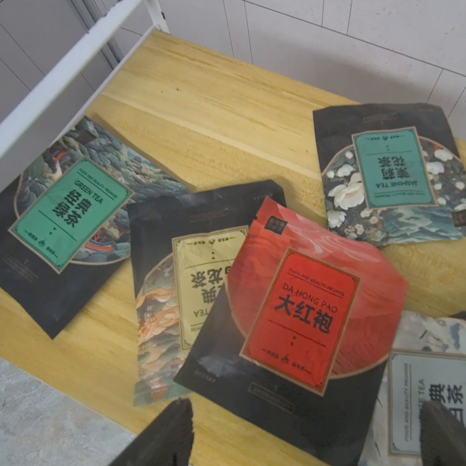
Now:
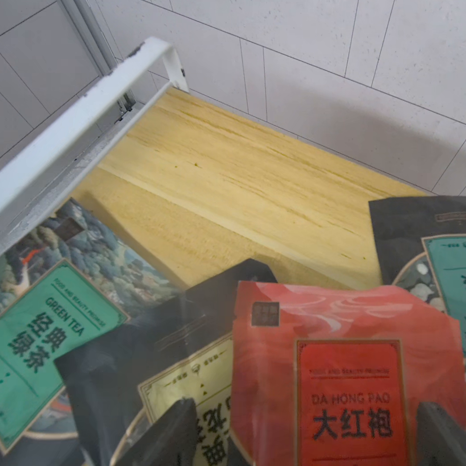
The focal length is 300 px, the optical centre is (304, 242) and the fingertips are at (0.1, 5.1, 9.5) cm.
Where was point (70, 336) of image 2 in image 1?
[94, 203]
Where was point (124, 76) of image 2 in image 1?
[115, 17]
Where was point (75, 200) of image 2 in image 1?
[88, 117]
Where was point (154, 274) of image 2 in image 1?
[150, 166]
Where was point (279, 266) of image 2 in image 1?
[242, 159]
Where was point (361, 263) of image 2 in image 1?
[304, 154]
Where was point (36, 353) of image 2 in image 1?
[72, 215]
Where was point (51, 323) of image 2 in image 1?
[80, 196]
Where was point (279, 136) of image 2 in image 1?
[243, 64]
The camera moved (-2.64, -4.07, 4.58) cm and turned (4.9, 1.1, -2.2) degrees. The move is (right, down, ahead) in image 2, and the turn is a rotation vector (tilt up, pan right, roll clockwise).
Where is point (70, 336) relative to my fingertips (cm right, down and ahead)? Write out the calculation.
Match in image 1: (94, 203)
Lens distortion: small, but non-square pixels can throw off triangulation
Estimated depth ≈ 10.7 cm
Right of the camera ≈ -8.4 cm
Down from the camera ≈ 3.1 cm
Offset = (right, down, depth) − fingertips = (-8.4, 3.1, 10.7) − (0.1, 5.1, 9.5) = (-8.5, -2.0, 1.2) cm
Would closing now pinch that exact spot? no
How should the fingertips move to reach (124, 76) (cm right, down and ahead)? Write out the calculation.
Match in image 1: (115, 17)
Lens distortion: small, but non-square pixels can throw off triangulation
Estimated depth ≈ 13.4 cm
Right of the camera ≈ -8.1 cm
Down from the camera ≈ -6.9 cm
Offset = (right, down, depth) − fingertips = (-8.1, -6.9, 13.4) − (0.1, 5.1, 9.5) = (-8.2, -12.0, 3.9) cm
Would closing now pinch that exact spot? no
